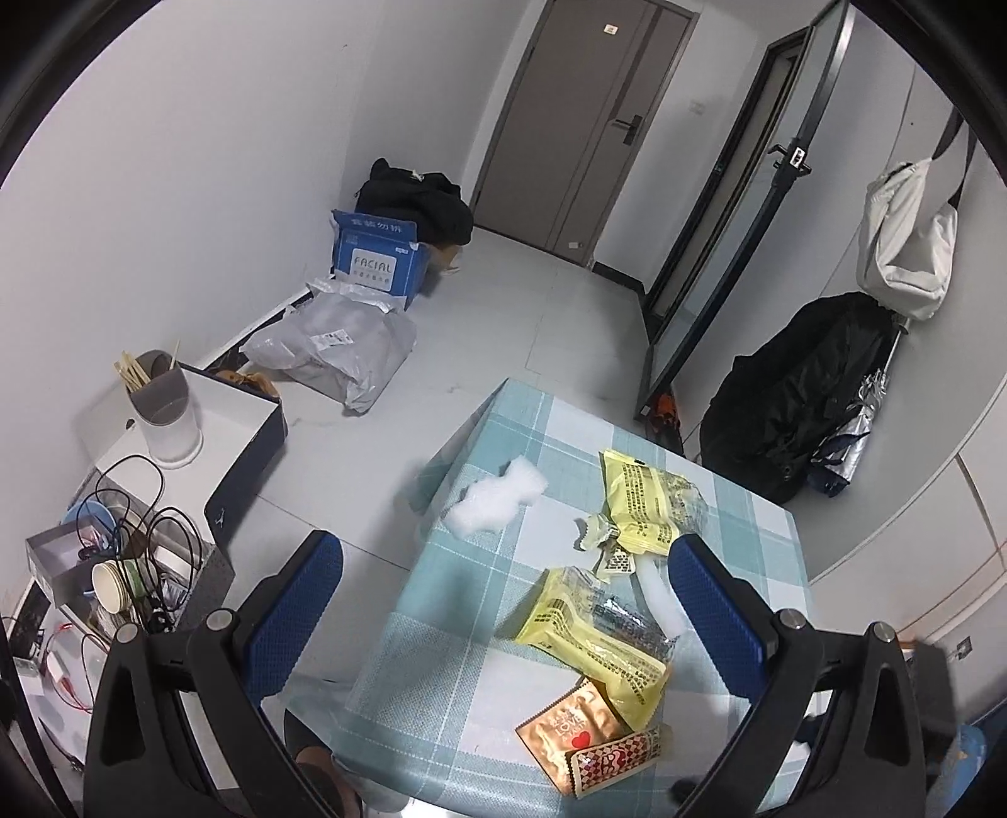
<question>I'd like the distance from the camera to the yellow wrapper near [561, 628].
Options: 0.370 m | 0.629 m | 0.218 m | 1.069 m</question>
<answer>0.218 m</answer>
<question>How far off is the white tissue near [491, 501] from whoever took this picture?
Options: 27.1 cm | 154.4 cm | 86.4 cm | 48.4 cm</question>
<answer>27.1 cm</answer>
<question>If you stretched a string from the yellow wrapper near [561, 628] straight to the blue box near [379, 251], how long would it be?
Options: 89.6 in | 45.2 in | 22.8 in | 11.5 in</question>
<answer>45.2 in</answer>
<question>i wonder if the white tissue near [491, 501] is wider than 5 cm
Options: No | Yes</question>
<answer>No</answer>
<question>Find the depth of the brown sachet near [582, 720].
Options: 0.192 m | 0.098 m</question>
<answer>0.192 m</answer>
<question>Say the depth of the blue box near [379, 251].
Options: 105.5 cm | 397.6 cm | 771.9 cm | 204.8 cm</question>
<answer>105.5 cm</answer>
